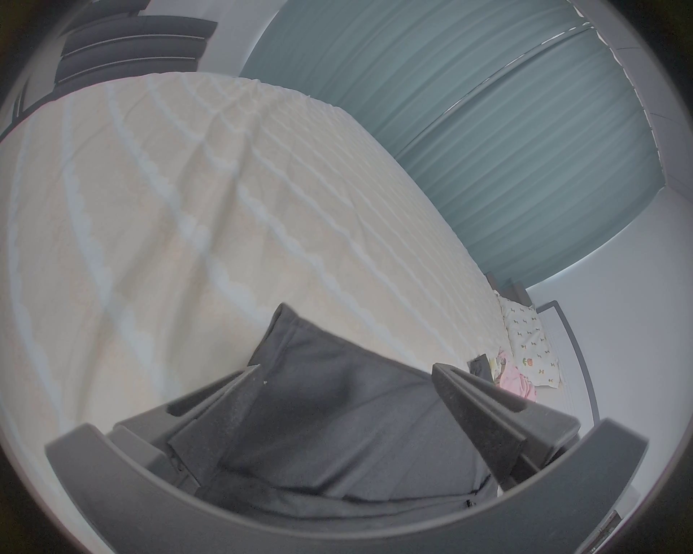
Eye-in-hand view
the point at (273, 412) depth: 10.5 centimetres.
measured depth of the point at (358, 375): 15.9 centimetres.
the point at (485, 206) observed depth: 117.3 centimetres.
